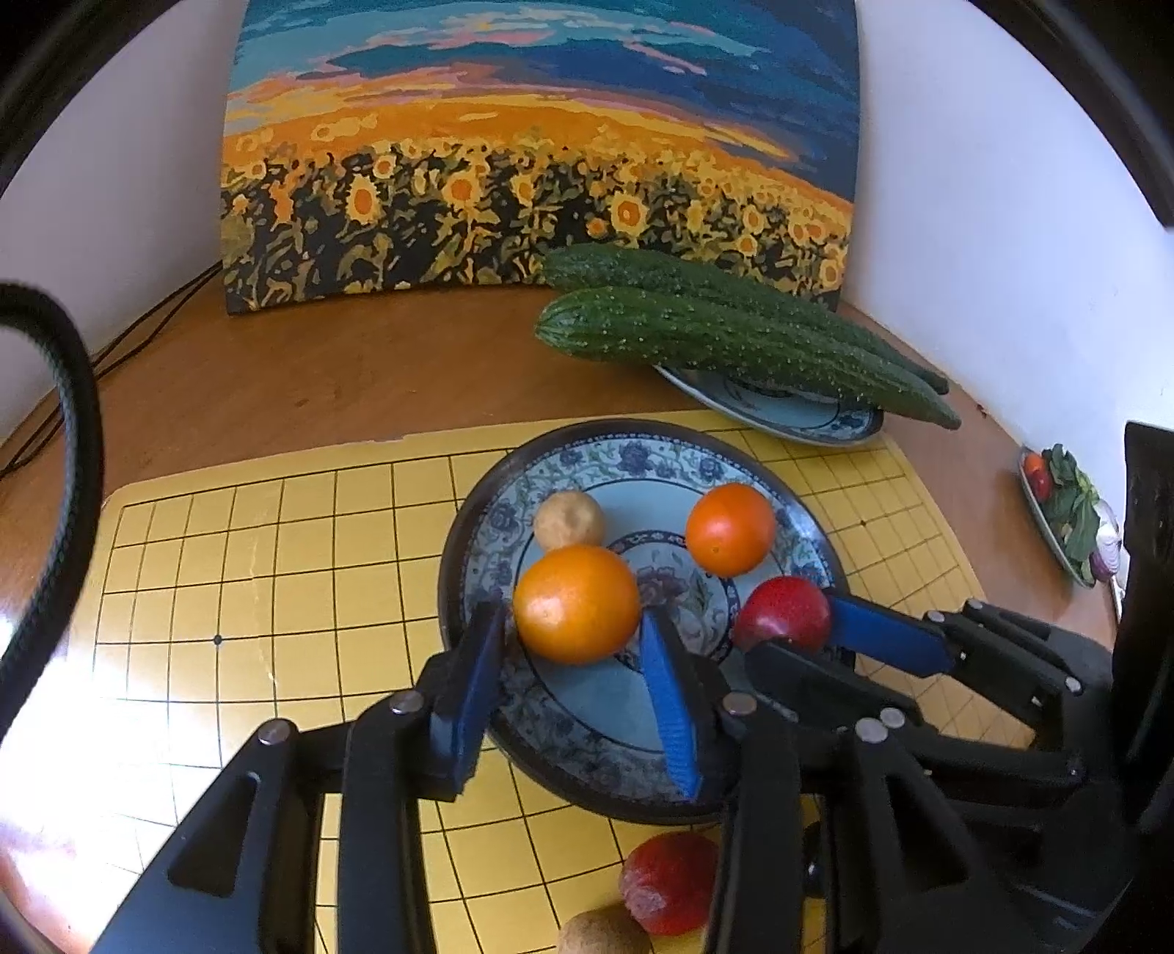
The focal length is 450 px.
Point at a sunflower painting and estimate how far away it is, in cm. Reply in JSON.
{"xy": [543, 183], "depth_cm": 23.7}
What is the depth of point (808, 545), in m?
0.166
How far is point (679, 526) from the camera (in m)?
0.171
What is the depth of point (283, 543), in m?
0.142
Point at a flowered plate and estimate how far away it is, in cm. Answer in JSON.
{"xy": [469, 528], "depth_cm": 14.3}
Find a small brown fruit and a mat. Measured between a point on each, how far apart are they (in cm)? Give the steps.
Small brown fruit: at (569, 516), depth ≈ 13.9 cm
Mat: at (221, 586), depth ≈ 12.6 cm
Gap across the image ≈ 13.0 cm
Depth gap = 13.9 - 12.6 = 1.3 cm
Distance = √(gap across the image² + depth gap²) = √(13.0² + 1.3²) = 13.1 cm
